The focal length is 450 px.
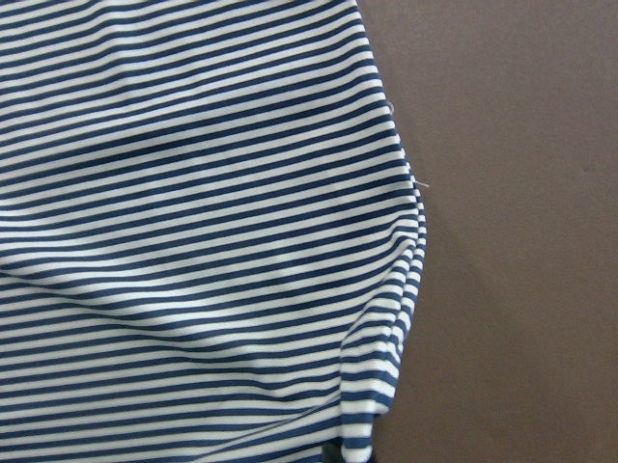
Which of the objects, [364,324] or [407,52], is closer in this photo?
[364,324]

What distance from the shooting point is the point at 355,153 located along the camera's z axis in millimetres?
194

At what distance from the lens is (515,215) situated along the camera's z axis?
0.188 m

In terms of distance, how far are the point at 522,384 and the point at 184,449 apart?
5.60 inches

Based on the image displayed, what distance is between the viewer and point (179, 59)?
208 mm

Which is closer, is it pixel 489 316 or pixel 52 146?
pixel 489 316

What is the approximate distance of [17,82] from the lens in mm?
216

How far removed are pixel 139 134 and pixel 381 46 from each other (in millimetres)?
116

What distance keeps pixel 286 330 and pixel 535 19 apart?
0.558ft

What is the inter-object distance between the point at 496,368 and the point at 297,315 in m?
0.086

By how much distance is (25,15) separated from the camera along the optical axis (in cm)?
21.7

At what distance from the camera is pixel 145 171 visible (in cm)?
20.5

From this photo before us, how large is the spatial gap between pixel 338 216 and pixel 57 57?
0.157 meters

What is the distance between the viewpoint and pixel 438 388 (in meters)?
0.189

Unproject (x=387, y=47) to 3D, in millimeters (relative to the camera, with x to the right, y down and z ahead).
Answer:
(34, -80, 196)

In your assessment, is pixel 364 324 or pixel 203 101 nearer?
pixel 364 324

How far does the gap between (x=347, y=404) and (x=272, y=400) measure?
0.124ft

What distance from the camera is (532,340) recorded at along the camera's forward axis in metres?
0.186

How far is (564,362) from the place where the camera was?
0.184 m

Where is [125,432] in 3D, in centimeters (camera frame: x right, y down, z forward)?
(-7.9, 8.6, 18.9)

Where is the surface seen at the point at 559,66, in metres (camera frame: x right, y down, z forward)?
(0.106, -0.070, 0.189)
